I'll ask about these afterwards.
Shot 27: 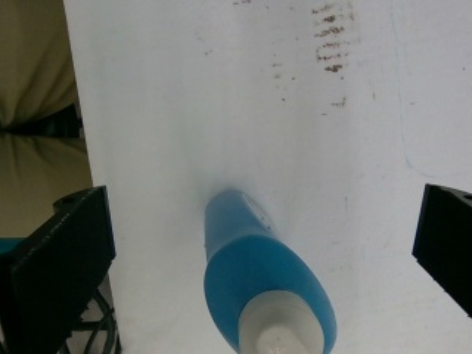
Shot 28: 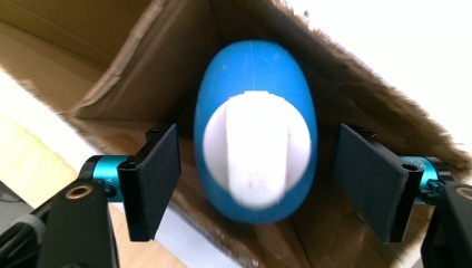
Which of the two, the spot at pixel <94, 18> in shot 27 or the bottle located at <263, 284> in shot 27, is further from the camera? the spot at pixel <94, 18> in shot 27
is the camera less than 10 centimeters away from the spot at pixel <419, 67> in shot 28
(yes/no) no
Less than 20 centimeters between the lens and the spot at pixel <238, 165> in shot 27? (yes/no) no
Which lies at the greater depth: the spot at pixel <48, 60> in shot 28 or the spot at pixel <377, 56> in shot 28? the spot at pixel <377, 56> in shot 28
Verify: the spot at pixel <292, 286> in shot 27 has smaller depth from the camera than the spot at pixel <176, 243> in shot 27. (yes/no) yes
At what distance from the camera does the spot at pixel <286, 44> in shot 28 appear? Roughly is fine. 11 centimeters
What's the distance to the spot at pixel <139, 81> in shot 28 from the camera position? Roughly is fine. 14 centimeters
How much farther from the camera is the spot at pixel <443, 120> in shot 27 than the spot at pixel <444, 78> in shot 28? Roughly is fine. 6 centimeters
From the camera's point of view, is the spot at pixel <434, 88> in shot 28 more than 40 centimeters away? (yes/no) no
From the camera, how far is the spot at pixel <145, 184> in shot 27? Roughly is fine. 30 centimeters
